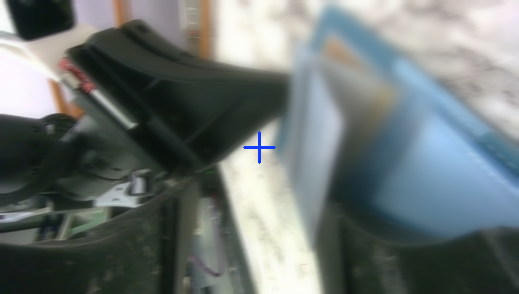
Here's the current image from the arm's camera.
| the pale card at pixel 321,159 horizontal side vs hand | right |
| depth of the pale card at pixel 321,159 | 4 inches |
